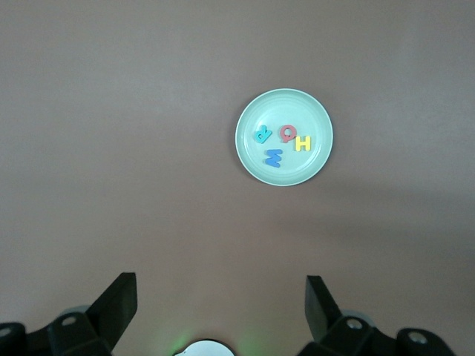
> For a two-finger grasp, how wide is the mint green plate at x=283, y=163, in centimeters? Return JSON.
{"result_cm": 20.0}
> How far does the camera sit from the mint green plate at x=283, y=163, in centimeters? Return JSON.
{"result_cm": 62.1}
